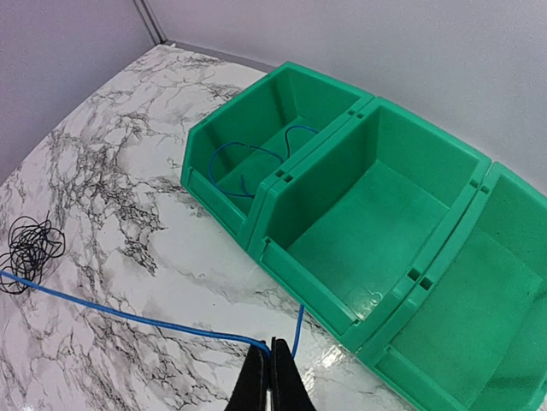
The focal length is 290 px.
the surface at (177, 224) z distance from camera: 12.7 inches
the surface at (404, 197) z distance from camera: 10.7 inches
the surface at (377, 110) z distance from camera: 9.6 inches
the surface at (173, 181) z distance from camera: 14.2 inches
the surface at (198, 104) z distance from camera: 17.4 inches
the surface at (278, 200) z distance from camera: 8.5 inches
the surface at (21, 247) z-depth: 14.1 inches
